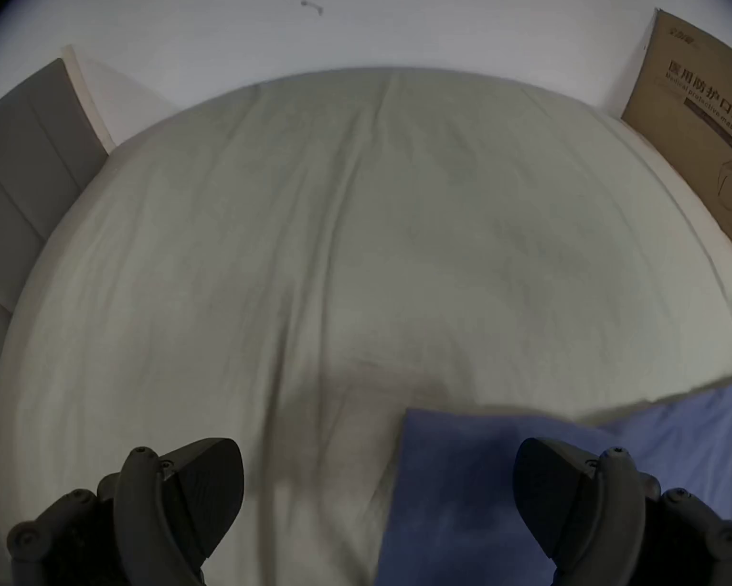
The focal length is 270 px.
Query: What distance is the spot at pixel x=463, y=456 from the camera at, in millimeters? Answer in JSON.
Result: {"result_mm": 95}
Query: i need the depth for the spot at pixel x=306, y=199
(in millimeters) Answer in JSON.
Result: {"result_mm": 191}
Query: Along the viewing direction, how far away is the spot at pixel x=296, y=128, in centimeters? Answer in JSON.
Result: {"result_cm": 27.1}
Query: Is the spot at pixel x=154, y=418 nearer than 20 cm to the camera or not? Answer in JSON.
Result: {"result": true}
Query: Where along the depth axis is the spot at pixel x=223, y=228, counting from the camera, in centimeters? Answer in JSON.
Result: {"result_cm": 18.1}
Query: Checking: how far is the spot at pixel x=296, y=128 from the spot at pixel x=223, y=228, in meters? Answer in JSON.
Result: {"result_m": 0.168}
